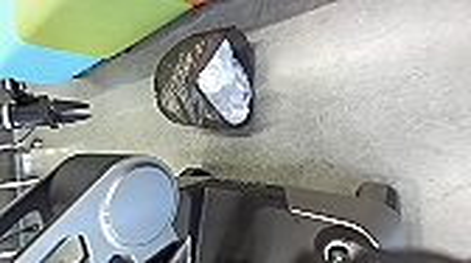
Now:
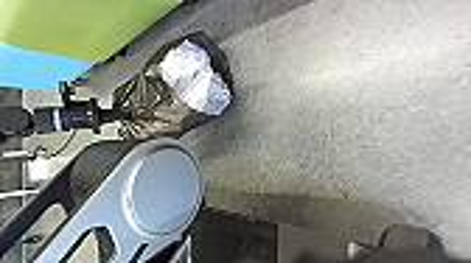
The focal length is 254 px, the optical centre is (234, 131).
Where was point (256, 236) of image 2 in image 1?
[270, 195]
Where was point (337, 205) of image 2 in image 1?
[324, 174]
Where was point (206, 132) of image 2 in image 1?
hidden
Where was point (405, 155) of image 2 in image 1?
[373, 133]
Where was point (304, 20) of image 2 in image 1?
[297, 28]
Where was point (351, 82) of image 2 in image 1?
[335, 79]
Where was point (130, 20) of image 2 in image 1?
[144, 23]
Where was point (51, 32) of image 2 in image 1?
[71, 32]
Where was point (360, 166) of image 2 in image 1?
[341, 143]
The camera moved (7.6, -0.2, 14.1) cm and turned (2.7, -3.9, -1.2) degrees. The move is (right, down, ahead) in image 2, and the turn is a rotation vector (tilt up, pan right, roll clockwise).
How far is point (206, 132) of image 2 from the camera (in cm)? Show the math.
In image 1: hidden, so can't triangulate
Depth by eye ≈ 79.7 cm
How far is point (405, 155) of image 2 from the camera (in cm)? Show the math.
In image 1: (373, 133)
Lens distortion: small
Corrected for the turn = (373, 133) rotated by (-2.7, 3.9, 1.2) degrees = (396, 149)
Parallax in x = 396 - 405 = -9 px, too small to triangulate
Depth by eye ≈ 45.8 cm
